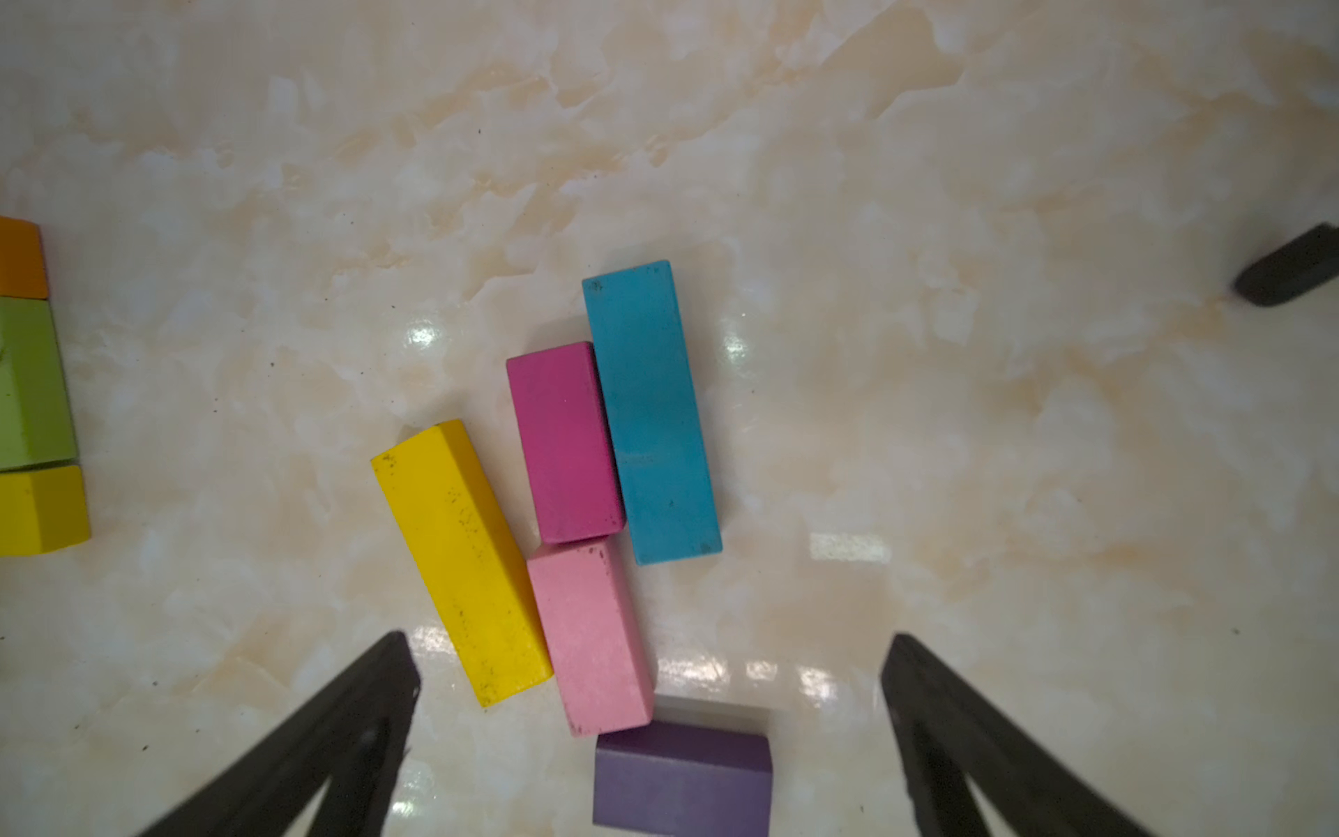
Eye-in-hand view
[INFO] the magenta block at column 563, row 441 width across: 3 cm.
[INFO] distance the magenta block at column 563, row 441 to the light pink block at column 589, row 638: 6 cm.
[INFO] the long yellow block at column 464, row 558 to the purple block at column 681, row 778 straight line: 10 cm.
